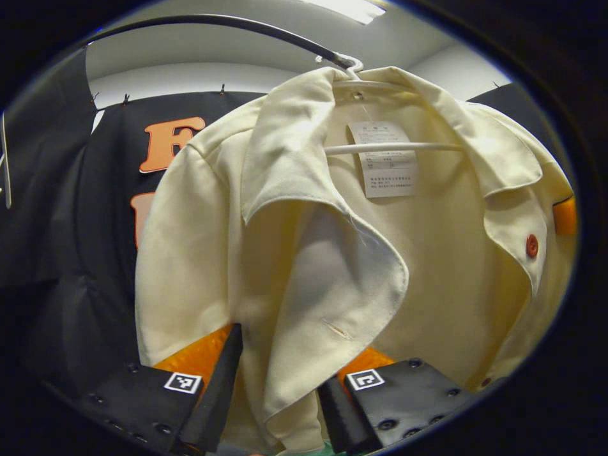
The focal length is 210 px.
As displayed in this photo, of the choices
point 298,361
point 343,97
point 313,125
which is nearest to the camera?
point 298,361

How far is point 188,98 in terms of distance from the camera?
72.4 cm

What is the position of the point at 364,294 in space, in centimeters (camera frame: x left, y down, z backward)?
(-2.9, 3.4, -8.8)

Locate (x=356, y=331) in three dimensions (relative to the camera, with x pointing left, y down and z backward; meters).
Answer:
(-0.026, 0.053, -0.082)

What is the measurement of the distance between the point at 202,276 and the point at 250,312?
0.043 m

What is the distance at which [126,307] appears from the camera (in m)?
0.496

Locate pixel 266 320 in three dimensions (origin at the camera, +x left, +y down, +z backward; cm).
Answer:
(2.2, 6.6, -11.6)

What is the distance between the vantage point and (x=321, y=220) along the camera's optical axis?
3.97 inches

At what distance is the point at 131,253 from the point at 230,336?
0.725 metres

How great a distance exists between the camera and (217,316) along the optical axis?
118mm

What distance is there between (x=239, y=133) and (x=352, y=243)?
0.390ft

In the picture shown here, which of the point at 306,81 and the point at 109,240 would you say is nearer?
the point at 306,81

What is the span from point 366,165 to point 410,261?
3.35 inches

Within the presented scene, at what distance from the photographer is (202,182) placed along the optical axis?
128 millimetres

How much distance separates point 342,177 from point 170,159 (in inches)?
31.02

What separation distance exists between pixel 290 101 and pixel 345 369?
0.174 meters

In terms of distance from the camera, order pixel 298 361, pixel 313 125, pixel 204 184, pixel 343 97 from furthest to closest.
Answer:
pixel 343 97 > pixel 204 184 > pixel 313 125 > pixel 298 361

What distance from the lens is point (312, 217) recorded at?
0.103m

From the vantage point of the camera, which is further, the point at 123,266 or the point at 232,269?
the point at 123,266

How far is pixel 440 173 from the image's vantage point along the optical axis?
133 millimetres

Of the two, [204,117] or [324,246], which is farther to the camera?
[204,117]

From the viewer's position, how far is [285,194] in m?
0.083

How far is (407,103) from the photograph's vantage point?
0.494 ft
